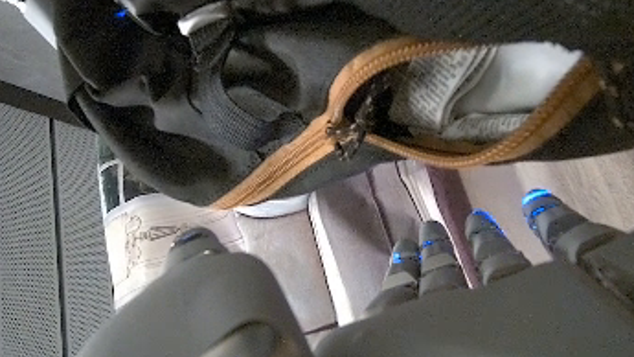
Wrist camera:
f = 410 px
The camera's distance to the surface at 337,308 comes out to 0.56 m.
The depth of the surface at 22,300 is 1.22 m.
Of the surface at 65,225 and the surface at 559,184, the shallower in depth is the surface at 559,184.
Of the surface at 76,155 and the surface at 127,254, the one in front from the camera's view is the surface at 127,254.
